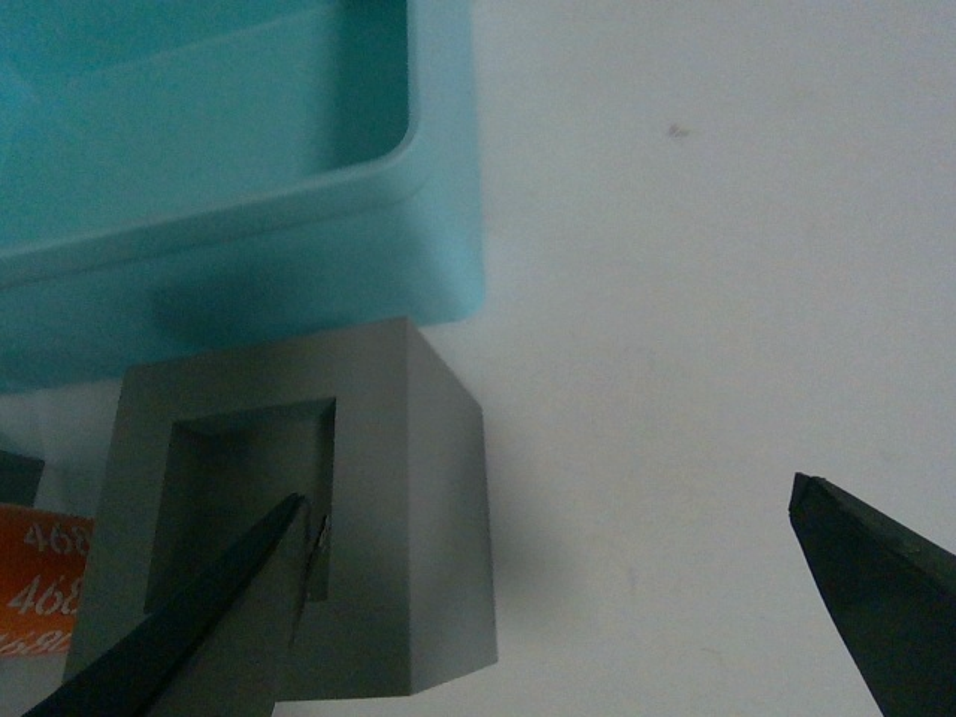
Does the cylinder seen at 45,545 lie closer than 80 millimetres to the tips of the claw? Yes or no? no
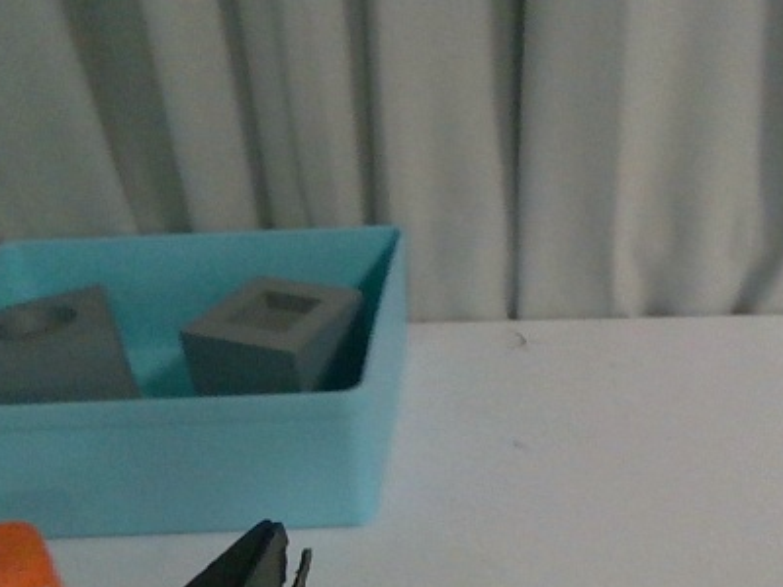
Does the square-recess cube seen at 269,341 lie closer than 200 millimetres to the tips of the claw? Yes or no? no
